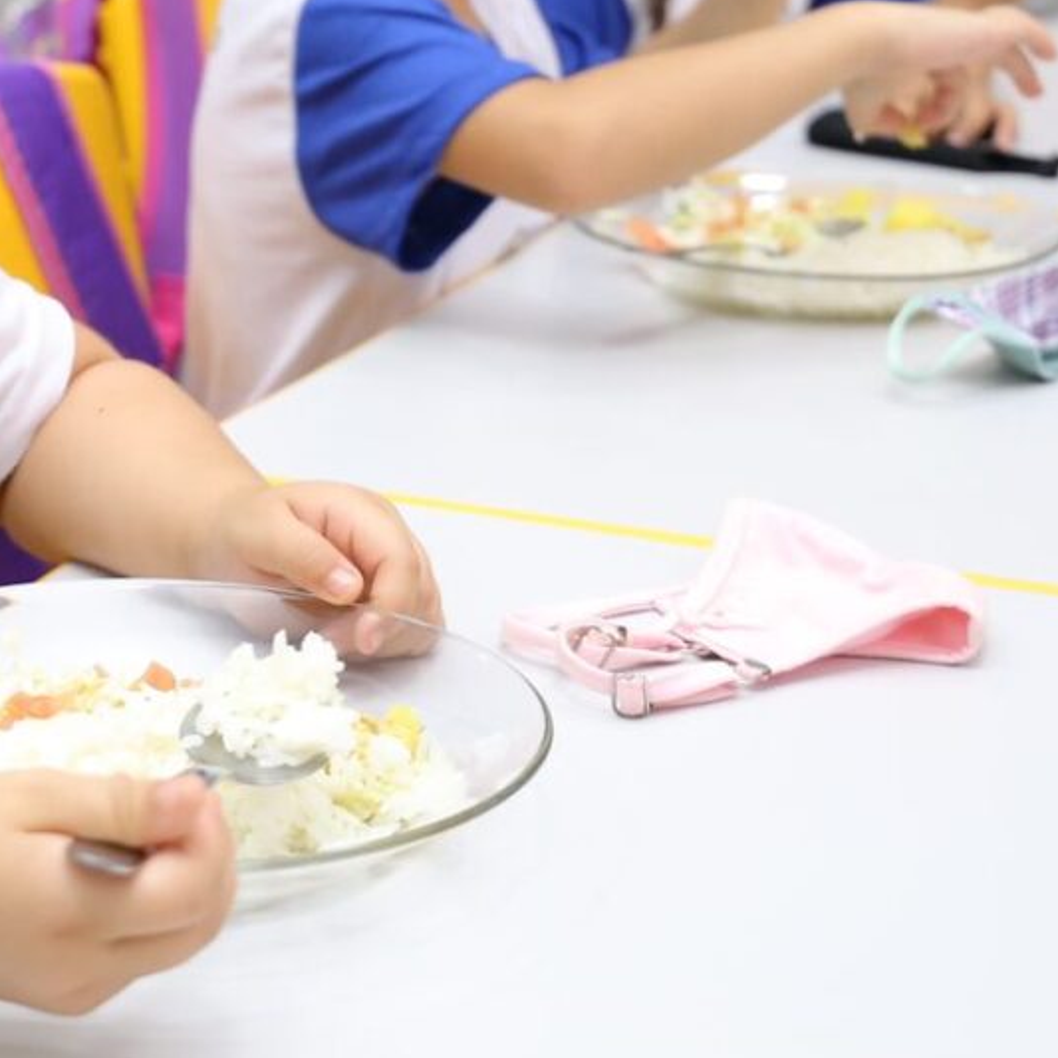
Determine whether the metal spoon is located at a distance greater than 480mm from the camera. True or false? true
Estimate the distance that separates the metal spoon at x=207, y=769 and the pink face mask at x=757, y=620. ~200mm
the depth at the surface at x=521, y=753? ~1084mm
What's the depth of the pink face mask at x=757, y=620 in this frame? ~1183mm
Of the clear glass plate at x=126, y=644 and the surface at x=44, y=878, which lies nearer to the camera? the surface at x=44, y=878
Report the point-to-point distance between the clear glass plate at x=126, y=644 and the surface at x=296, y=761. ~127mm
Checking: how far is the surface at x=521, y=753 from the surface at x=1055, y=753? ~153mm
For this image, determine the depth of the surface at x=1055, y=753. ~1114mm
